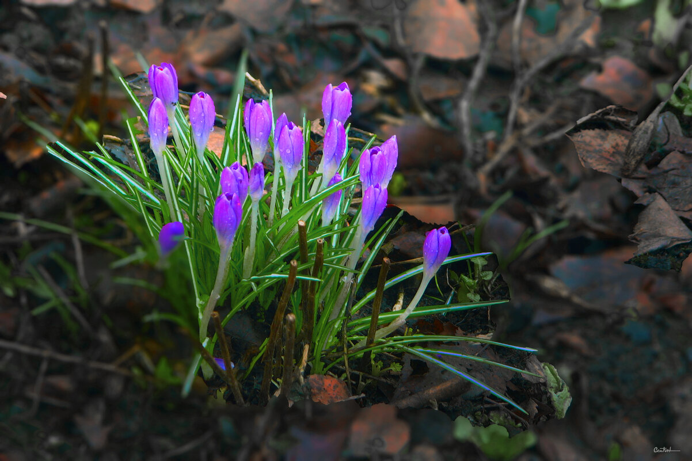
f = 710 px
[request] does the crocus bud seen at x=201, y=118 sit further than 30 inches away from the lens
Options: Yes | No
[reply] No
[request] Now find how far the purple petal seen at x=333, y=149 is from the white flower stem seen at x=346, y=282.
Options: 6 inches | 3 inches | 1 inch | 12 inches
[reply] 3 inches
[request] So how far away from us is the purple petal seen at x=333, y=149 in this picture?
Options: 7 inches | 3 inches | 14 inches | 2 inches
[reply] 14 inches
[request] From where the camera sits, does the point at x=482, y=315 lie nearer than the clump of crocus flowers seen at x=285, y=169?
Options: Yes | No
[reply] No
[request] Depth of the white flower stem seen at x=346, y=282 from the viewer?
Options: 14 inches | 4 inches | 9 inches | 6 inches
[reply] 14 inches
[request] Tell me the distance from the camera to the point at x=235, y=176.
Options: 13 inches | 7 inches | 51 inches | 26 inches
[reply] 13 inches
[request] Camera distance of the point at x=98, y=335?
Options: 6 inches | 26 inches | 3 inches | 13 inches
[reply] 13 inches
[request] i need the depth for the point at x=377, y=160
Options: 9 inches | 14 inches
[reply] 14 inches
